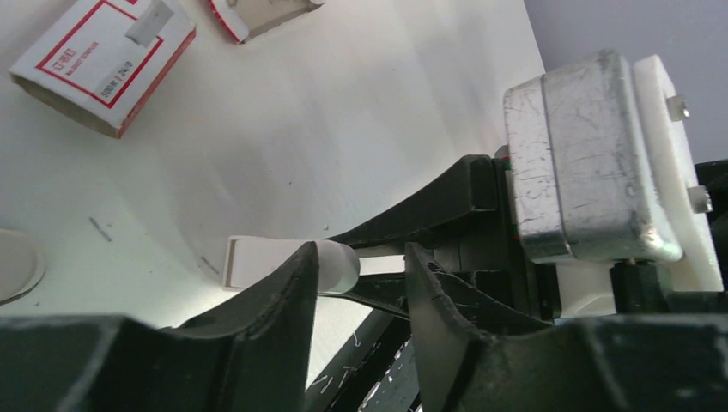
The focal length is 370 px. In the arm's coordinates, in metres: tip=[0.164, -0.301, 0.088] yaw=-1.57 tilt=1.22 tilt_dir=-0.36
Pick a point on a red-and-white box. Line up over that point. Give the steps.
Red-and-white box: at (100, 60)
Spot straight below the gripper: (260, 259)
Error right in the picture ≈ -0.087 m
Error up in the picture ≈ 0.076 m
Picture right, in the arm's axes = (cos(yaw), sin(yaw)) = (cos(-1.57), sin(-1.57)) = (0.001, -1.000)
Picture up, in the arm's axes = (-sin(yaw), cos(yaw)) = (1.000, 0.001)
Move = error right × picture right + error up × picture up = -0.087 × (0.001, -1.000) + 0.076 × (1.000, 0.001) = (0.076, 0.087) m
Target = tip + move = (0.164, -0.301) + (0.076, 0.087) = (0.240, -0.214) m
Length of the move = √(0.076² + 0.087²) = 0.116 m
Lined up to begin with (within 0.02 m)? 0.116 ≥ 0.02, so no
